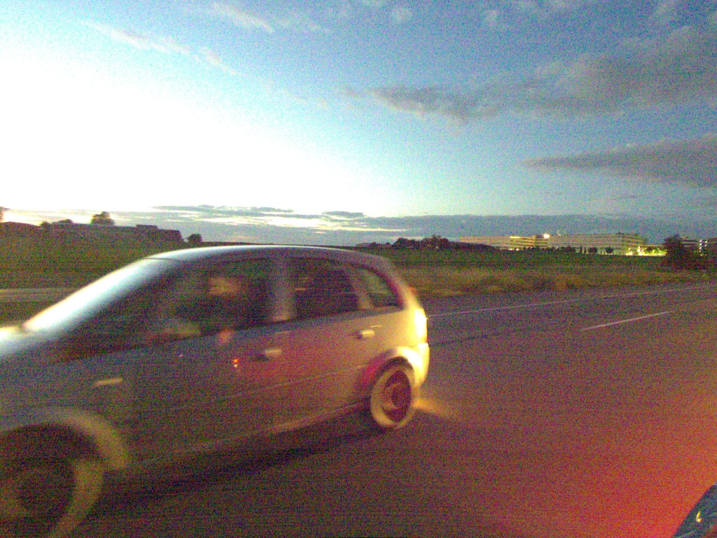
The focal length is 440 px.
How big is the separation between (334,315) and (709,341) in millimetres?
8030

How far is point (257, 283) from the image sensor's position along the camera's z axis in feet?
10.9

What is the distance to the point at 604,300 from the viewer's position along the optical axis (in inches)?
701

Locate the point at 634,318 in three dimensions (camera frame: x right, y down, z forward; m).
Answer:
(7.61, 1.30, 12.08)

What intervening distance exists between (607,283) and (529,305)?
57.2 feet

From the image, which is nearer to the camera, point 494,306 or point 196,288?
point 196,288

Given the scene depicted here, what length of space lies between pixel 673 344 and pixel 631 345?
88 centimetres

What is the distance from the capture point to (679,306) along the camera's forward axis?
49.2 feet

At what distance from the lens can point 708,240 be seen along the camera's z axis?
212 ft

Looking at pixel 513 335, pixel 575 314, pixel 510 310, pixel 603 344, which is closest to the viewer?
pixel 603 344

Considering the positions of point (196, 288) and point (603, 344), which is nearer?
point (196, 288)

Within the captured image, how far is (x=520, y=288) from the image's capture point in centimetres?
2308

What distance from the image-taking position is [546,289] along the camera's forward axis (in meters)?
23.4

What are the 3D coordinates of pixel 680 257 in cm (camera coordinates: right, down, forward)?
(3976, -138, 5400)

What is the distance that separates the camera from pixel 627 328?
10194 millimetres

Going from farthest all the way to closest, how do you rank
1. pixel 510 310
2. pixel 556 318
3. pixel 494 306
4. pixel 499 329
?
pixel 494 306 → pixel 510 310 → pixel 556 318 → pixel 499 329

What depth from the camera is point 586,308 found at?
14.6 m

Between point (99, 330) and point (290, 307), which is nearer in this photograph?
point (99, 330)

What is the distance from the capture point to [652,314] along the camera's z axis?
1287cm

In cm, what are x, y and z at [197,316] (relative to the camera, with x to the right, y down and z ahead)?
(-107, 30, 299)

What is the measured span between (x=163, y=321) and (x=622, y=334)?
9.19 metres

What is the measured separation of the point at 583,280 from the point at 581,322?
19.9m

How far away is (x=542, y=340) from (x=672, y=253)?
187 ft
